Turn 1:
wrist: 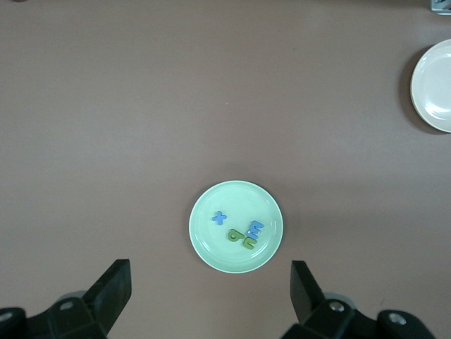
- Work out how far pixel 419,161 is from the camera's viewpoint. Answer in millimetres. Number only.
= 608
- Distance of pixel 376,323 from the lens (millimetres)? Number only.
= 100
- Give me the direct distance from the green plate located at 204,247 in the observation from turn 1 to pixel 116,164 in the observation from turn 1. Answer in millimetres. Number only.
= 265
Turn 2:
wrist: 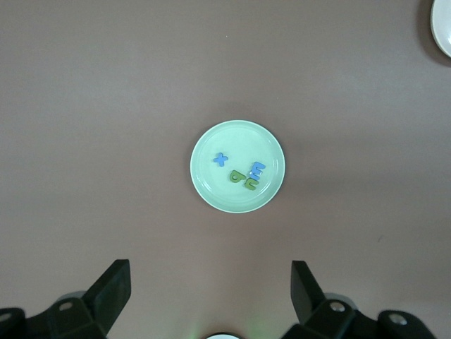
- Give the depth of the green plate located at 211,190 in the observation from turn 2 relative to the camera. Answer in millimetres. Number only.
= 608
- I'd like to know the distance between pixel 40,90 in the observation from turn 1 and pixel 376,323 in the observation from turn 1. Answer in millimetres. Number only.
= 711
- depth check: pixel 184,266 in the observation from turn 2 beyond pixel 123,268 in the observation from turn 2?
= yes
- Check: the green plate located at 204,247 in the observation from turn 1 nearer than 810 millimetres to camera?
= yes
